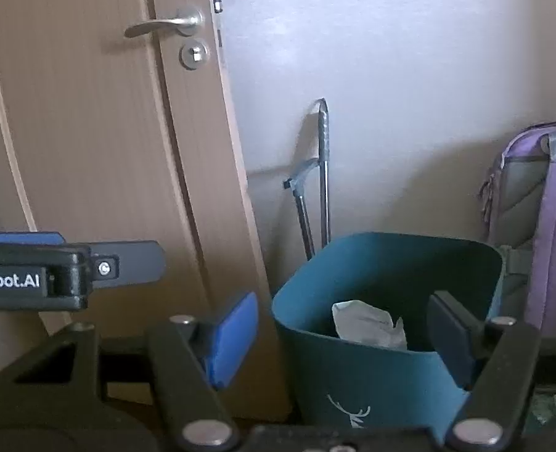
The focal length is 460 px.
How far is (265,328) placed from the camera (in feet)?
3.37

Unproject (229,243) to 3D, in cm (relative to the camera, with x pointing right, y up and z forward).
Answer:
(-10.1, -3.6, 95.0)

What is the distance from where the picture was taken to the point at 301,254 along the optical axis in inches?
40.05

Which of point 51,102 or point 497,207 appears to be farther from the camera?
point 51,102

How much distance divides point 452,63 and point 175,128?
53.6cm

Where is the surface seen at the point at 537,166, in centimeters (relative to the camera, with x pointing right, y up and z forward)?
(38.9, 8.6, 60.3)

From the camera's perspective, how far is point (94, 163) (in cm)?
97.1

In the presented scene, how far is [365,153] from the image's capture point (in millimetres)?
842

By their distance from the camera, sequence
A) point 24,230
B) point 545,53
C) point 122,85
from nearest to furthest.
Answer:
point 545,53 < point 122,85 < point 24,230

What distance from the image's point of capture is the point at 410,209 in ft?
2.75

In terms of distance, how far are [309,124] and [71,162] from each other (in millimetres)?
563

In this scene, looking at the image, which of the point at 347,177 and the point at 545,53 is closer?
the point at 545,53

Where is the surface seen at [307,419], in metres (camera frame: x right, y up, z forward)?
(0.028, -0.223, 0.495)

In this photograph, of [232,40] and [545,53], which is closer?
[545,53]

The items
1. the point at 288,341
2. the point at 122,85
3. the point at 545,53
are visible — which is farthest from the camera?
the point at 122,85

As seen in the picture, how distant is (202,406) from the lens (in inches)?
2.65

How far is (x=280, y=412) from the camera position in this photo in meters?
1.14

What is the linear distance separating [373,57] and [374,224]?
326 millimetres

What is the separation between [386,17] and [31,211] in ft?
3.19

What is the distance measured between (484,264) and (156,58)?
0.69 meters

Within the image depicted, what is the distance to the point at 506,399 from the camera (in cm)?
6.2

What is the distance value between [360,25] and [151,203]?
1.862 feet

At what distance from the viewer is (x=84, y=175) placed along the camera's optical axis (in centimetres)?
99.3
